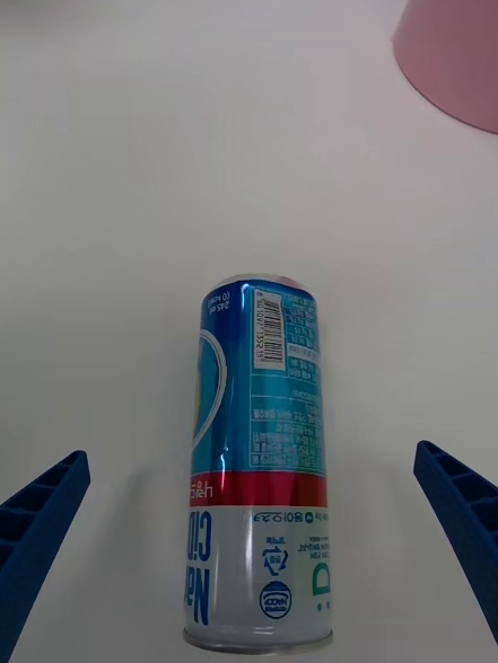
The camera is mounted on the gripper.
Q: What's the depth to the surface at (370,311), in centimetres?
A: 24.1 cm
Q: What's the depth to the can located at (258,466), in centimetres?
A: 15.1 cm
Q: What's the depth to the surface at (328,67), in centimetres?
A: 32.0 cm
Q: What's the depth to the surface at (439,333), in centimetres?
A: 24.2 cm
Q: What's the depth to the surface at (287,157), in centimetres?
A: 27.8 cm
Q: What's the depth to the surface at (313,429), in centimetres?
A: 16.6 cm
